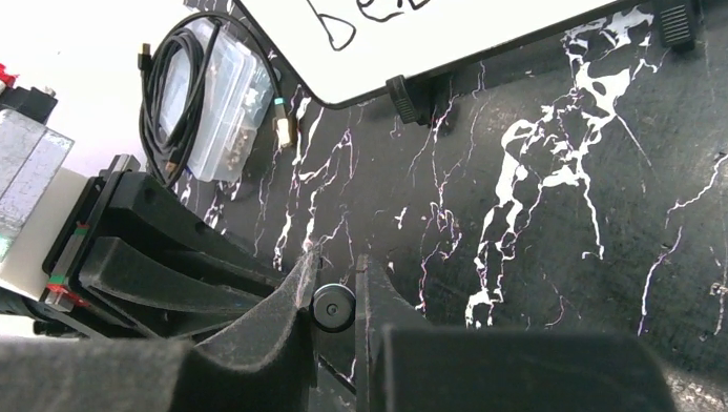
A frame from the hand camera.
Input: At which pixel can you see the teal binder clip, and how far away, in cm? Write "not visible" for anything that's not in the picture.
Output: not visible
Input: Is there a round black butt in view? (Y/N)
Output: Y
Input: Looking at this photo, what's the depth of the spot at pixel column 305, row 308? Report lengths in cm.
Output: 9.5 cm
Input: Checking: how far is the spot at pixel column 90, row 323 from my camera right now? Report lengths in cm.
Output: 20.7 cm
